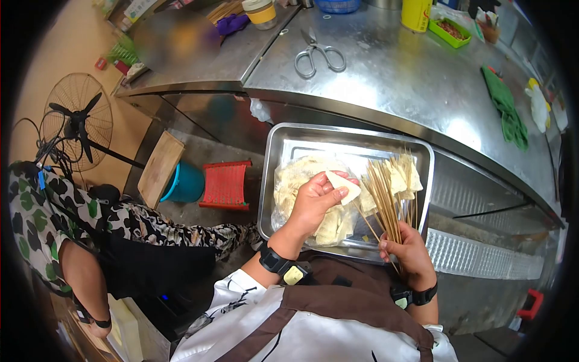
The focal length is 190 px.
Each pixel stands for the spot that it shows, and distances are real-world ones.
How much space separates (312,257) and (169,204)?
5.236 ft

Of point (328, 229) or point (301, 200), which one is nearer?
point (301, 200)

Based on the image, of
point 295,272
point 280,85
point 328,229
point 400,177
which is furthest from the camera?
point 328,229

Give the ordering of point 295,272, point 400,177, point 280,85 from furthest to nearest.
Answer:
point 280,85 > point 400,177 > point 295,272

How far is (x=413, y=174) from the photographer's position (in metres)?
0.322

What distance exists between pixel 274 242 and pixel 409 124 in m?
0.398

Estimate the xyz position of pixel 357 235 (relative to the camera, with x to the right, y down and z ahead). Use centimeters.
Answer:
(16.4, 15.0, 42.0)

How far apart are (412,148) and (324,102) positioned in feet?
0.928

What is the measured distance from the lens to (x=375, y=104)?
1.002ft

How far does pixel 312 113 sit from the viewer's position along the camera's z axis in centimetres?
54.2

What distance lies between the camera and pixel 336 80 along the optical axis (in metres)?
0.341

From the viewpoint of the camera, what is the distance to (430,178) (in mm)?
319

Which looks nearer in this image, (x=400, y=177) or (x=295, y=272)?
(x=295, y=272)

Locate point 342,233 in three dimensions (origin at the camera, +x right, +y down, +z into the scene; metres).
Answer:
(0.118, 0.133, 0.402)

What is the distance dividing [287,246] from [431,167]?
1.115ft

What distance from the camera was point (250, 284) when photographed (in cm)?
29.2

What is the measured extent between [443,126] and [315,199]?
286mm

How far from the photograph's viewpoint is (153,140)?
1.427m

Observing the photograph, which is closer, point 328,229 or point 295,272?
point 295,272

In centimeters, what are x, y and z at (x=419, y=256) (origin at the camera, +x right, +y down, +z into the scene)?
(22.9, 14.5, 24.9)

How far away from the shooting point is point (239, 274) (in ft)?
1.020

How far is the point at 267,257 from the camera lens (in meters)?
0.299

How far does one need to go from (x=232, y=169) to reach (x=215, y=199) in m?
0.185
